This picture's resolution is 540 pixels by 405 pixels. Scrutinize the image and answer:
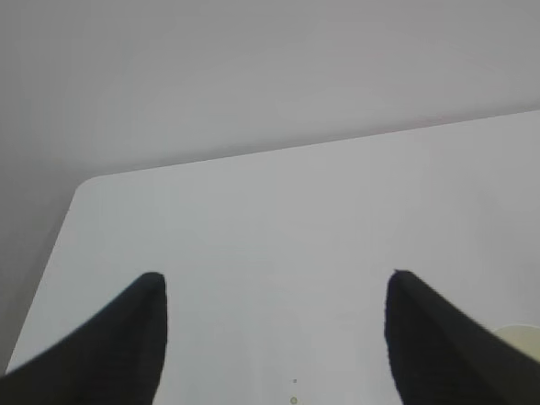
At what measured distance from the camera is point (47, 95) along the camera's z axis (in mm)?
598

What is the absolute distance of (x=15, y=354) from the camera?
469 millimetres

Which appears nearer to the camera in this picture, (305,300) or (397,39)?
(305,300)

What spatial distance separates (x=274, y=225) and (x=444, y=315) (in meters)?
0.472

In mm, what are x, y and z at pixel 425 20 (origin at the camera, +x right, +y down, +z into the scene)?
(200, -234, 578)

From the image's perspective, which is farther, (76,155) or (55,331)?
(76,155)

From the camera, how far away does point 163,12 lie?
1.755 feet

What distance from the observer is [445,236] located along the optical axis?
20.38 inches

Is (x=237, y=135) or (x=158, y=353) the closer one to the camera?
(x=158, y=353)

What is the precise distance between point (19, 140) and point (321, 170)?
43.0 cm

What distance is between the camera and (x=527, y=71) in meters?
0.653

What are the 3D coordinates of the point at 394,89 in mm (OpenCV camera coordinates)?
(180, -164, 652)

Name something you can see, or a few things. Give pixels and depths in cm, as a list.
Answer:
- cup [535,341]: 34.1 cm

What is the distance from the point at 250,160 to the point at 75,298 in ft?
0.990

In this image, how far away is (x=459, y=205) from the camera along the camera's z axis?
1.813 feet

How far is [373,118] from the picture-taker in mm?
684

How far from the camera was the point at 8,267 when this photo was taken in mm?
774

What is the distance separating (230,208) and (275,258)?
11.0 cm
